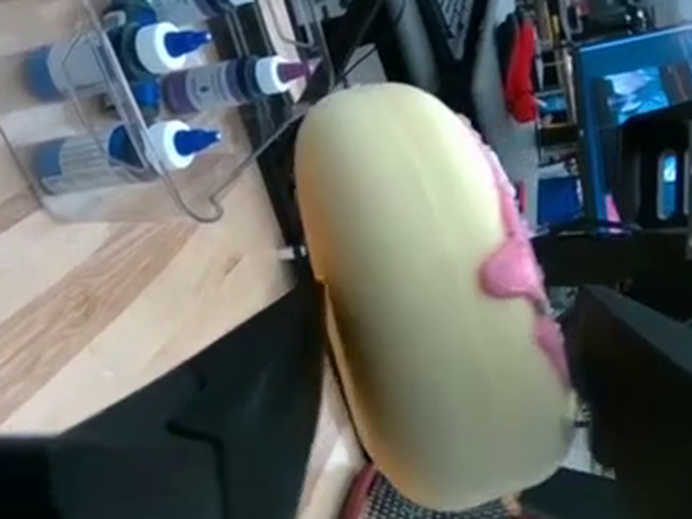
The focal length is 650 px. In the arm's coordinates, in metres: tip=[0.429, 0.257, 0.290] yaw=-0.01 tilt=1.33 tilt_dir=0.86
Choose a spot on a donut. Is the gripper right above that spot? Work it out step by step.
Donut: at (422, 307)
Where the gripper would land: left of the picture
Error right in the picture ≈ -0.017 m (as if seen from straight overhead; perspective puts the point's pixel right of the landing spot)
Error up in the picture ≈ -0.004 m
Picture right, in the arm's axes = (cos(yaw), sin(yaw)) = (cos(-0.01), sin(-0.01)) = (1.000, -0.010)
Picture up, in the arm's axes = (-sin(yaw), cos(yaw)) = (0.010, 1.000)
Move = error right · picture right + error up · picture up = -0.017 · (1.000, -0.010) + (-0.004) · (0.010, 1.000) = (-0.017, -0.004) m
New position = tip + move = (0.429, 0.257) + (-0.017, -0.004) = (0.412, 0.253) m
Length of the move = √((-0.017)² + (-0.004)²) = 0.017 m
Lined up (within 0.02 m)? 0.017 < 0.02, so yes
